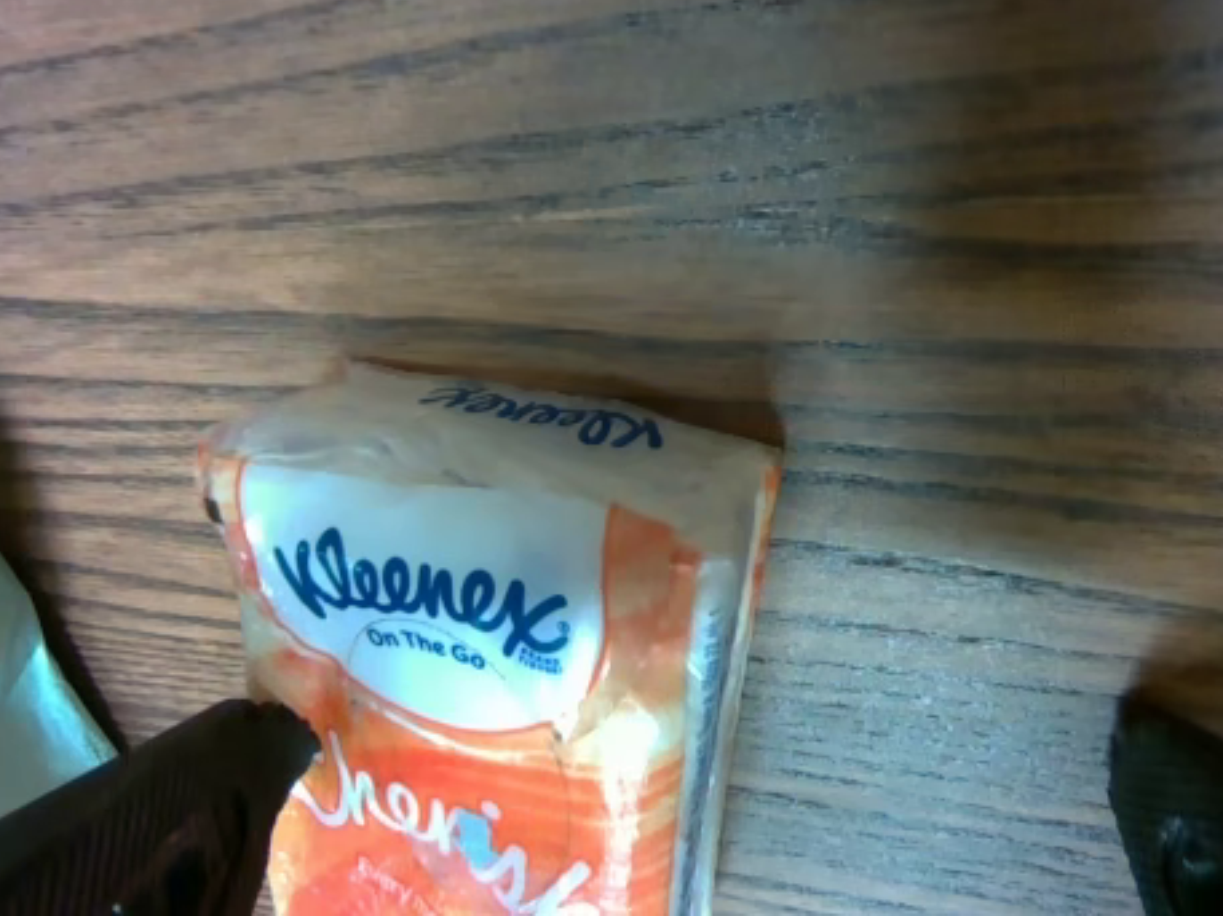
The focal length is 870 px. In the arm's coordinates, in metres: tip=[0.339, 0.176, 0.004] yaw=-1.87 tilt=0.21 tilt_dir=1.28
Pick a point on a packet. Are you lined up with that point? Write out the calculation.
Packet: at (493, 539)
Where the gripper would land: (702, 749)
Gap right in the image ≈ -0.018 m
Gap up in the image ≈ 0.030 m
Image right, in the arm's axes = (cos(yaw), sin(yaw)) = (cos(-1.87), sin(-1.87)) = (-0.295, -0.956)
Image up, in the arm's axes = (-sin(yaw), cos(yaw)) = (0.956, -0.295)
Move = gap right × image right + gap up × image up = -0.018 × (-0.295, -0.956) + 0.030 × (0.956, -0.295) = (0.034, 0.008) m
New position = tip + move = (0.339, 0.176) + (0.034, 0.008) = (0.373, 0.184) m
Length of the move = √(0.034² + 0.008²) = 0.035 m
Lined up (within 0.02 m)? 0.035 ≥ 0.02, so no
